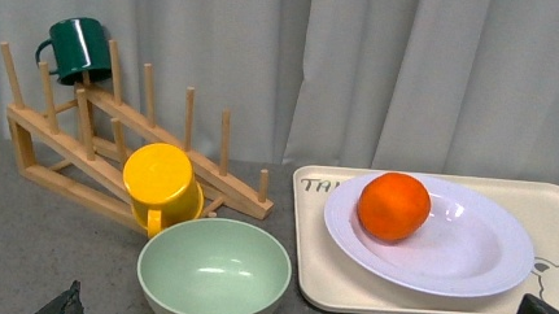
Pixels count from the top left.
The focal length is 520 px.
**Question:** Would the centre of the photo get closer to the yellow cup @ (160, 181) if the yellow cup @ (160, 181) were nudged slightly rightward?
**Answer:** yes

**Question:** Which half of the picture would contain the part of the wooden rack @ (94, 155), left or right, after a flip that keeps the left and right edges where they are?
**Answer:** left

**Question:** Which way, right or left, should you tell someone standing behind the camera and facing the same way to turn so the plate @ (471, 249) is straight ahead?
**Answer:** right

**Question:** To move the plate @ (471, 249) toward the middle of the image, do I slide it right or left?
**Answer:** left

